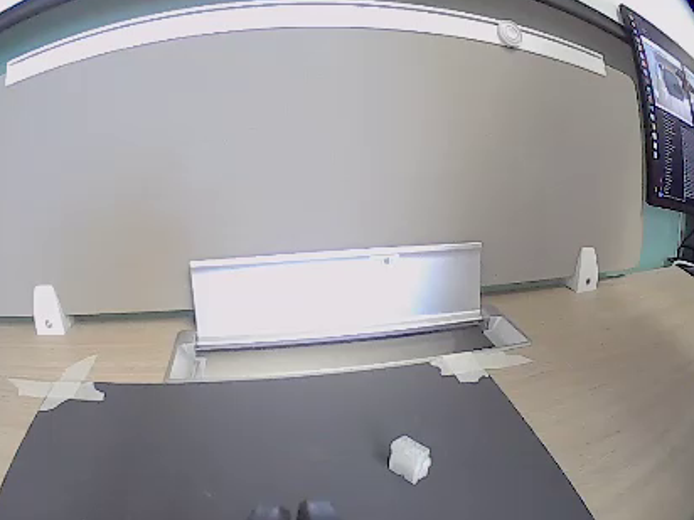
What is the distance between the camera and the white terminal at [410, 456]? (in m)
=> 0.266
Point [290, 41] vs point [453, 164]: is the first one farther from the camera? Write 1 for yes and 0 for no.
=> 0
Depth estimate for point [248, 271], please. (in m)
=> 0.482
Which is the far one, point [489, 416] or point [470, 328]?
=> point [470, 328]
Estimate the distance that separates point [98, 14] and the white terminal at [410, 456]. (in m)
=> 0.543
